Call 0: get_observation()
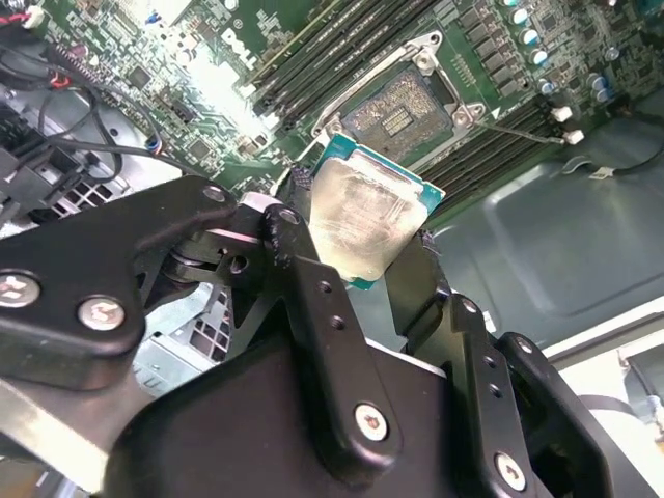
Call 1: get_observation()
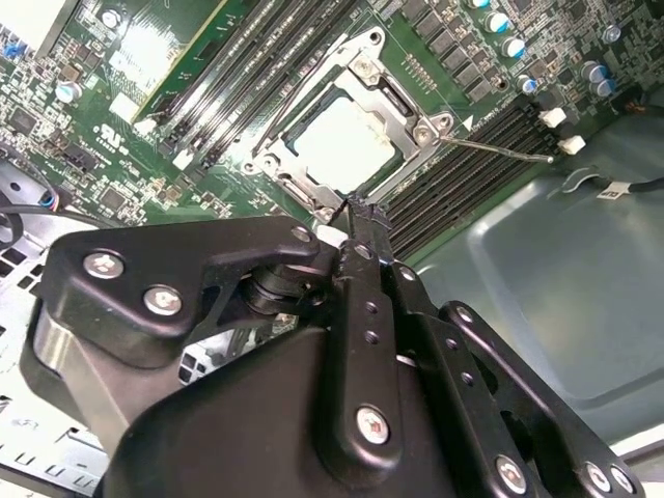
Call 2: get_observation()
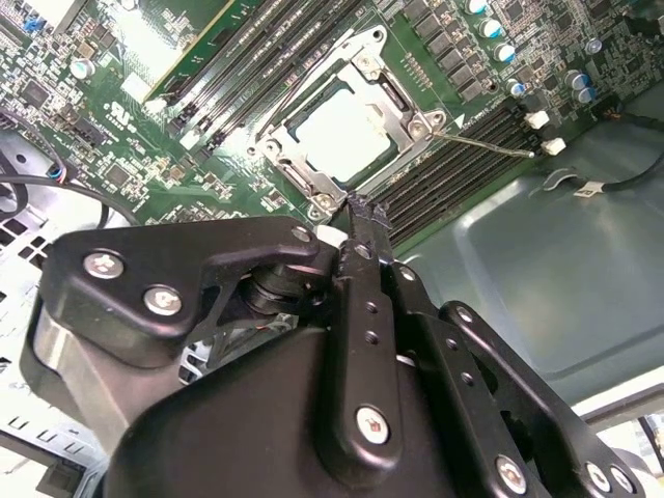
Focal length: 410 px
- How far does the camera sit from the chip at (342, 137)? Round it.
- About 23 cm.
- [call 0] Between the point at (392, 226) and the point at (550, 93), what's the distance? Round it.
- My estimate is 19 cm.
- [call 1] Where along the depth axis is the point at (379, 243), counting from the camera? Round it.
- The camera is 14 cm from the point at (379, 243).
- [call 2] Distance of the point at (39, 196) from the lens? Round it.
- Looks like 28 cm.
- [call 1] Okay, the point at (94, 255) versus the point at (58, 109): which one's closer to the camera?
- It's the point at (94, 255).
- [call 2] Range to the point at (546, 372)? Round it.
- Close to 16 cm.
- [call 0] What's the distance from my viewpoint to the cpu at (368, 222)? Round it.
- Roughly 15 cm.
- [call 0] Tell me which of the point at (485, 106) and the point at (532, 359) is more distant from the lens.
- The point at (485, 106).
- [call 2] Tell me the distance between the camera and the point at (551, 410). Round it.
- Its depth is about 9 cm.
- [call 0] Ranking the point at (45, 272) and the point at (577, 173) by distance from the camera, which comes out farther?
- That's the point at (577, 173).
